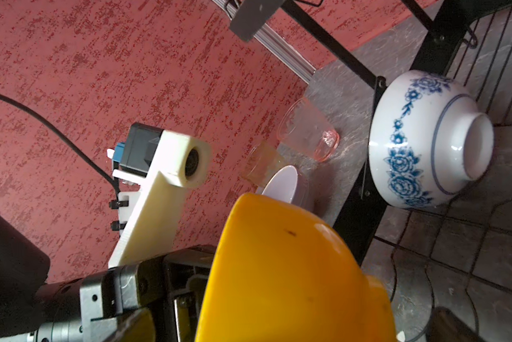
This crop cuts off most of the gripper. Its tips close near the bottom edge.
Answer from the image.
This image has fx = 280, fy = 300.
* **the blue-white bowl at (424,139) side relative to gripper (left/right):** right
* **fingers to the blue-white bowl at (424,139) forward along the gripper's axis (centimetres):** 13.0
